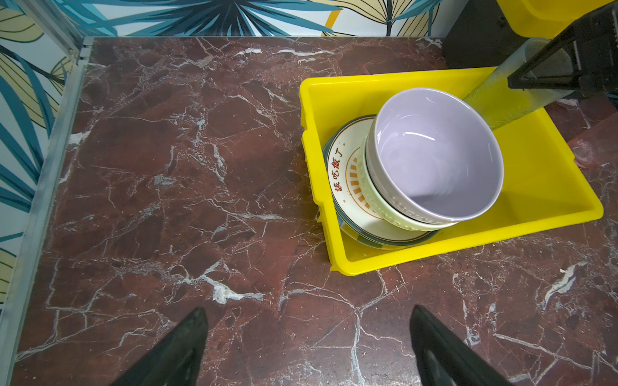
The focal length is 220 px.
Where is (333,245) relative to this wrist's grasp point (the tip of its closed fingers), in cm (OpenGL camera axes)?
(2.7, -0.2, -13.4)

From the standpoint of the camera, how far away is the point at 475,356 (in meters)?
0.066

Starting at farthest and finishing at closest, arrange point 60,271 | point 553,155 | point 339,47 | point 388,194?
point 339,47, point 553,155, point 60,271, point 388,194

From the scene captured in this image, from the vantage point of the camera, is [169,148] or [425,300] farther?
[169,148]

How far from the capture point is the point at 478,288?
0.326 meters

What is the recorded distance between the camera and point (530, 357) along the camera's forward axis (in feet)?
0.985

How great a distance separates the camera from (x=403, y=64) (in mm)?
475

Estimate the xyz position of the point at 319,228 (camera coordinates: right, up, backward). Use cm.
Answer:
(1.6, -5.2, -33.3)

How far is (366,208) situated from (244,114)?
0.261m

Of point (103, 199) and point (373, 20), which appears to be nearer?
point (103, 199)

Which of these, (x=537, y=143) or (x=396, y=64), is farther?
(x=396, y=64)

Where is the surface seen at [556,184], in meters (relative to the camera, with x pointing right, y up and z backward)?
(0.360, 0.011, -0.314)

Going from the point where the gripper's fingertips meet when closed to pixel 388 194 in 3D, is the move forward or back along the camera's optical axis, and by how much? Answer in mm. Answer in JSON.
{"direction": "forward", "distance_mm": 143}

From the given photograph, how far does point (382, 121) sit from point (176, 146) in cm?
31.7

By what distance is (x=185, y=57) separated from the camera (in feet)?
1.365

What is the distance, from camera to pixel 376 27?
0.509 m

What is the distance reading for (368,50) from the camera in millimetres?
477

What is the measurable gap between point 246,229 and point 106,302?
0.187 m

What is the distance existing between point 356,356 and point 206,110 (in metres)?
0.424

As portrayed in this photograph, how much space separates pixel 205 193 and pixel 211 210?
0.092 feet

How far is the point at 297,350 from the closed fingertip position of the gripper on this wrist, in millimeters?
229

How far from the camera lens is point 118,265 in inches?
11.28

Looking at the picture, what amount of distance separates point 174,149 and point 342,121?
0.280 meters

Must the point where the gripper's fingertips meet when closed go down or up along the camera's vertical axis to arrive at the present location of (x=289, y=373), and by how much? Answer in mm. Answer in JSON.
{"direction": "down", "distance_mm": 159}

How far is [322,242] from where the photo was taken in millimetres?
326

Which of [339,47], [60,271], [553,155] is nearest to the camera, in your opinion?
[60,271]

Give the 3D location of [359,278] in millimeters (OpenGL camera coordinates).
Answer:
(73, -117, -314)
